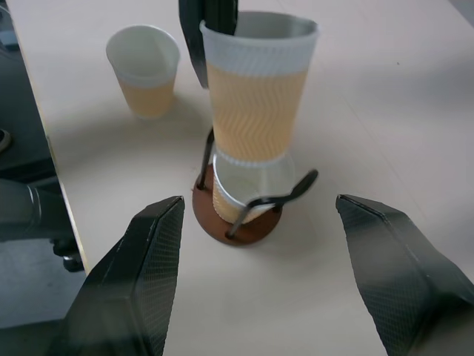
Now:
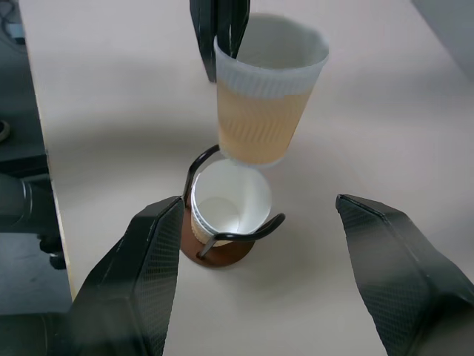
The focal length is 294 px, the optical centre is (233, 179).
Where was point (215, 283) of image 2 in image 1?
[245, 262]
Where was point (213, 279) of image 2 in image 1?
[242, 257]
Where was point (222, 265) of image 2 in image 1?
[251, 242]
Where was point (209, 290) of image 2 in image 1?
[239, 269]
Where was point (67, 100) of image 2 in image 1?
[71, 87]
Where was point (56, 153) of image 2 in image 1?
[66, 141]
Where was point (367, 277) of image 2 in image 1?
on the gripper
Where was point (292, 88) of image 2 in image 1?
moved
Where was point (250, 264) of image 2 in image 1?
[279, 239]
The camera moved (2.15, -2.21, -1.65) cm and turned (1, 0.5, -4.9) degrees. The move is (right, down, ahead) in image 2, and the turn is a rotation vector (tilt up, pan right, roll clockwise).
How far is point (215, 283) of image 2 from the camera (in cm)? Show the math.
In image 1: (245, 262)
Lens distortion: small
Corrected for the turn = (245, 262) rotated by (-1, -0.5, 4.9) degrees = (235, 268)
Parallax in x = 235 - 215 = 20 px
Pixels from centre = 235 - 233 = 2 px
Depth = (focal length * move right - pixels from centre * move ahead) / parallax = (294 * 2.15 - 2 * (-1.65)) / 20 = (632.1 - (-3.3)) / 20 = 635.4 / 20 = 31.8 cm
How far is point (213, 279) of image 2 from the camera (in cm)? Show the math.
In image 1: (242, 257)
Lens distortion: small
Corrected for the turn = (242, 257) rotated by (-1, -0.5, 4.9) degrees = (233, 263)
Parallax in x = 233 - 213 = 20 px
Pixels from centre = 233 - 233 = 0 px
Depth = (focal length * move right - pixels from centre * move ahead) / parallax = (294 * 2.15 - 0 * (-1.65)) / 20 = (632.1 - 0) / 20 = 632.1 / 20 = 31.6 cm
